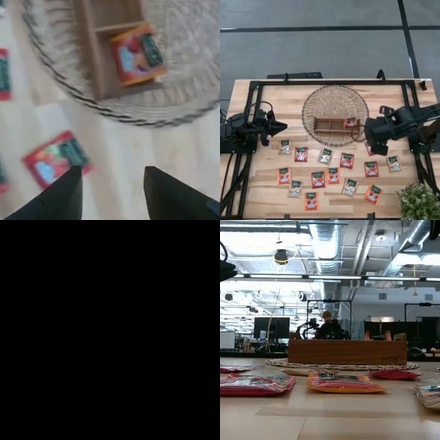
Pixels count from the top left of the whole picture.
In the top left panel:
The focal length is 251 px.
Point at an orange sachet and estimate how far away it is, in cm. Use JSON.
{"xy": [137, 55], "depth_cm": 29.5}
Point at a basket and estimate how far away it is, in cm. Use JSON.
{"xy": [205, 76], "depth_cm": 38.4}
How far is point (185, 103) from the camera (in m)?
0.380
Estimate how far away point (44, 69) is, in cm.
33.3
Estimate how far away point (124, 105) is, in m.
0.358
